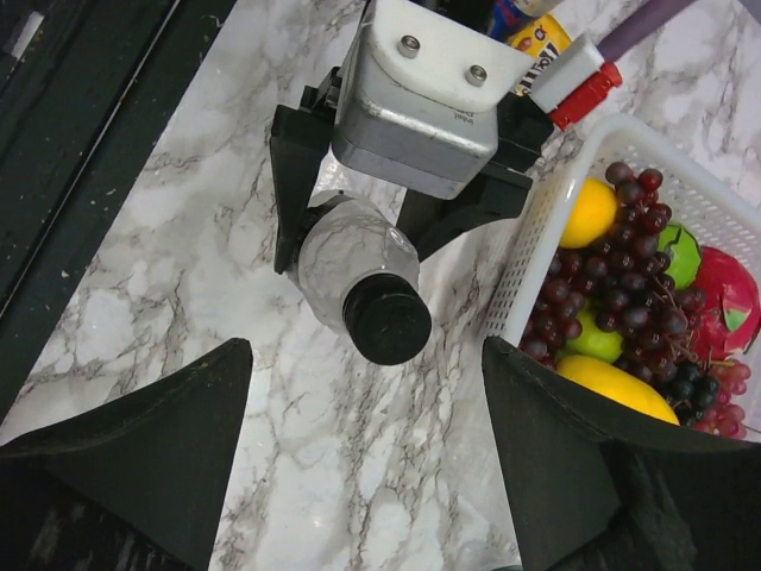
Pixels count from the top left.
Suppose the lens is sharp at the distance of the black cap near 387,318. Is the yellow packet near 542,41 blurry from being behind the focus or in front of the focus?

behind the focus

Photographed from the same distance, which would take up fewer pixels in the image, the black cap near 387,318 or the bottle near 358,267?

the black cap

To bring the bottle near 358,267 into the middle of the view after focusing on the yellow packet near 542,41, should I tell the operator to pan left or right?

left

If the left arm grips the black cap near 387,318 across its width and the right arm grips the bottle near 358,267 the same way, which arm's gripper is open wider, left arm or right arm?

right arm

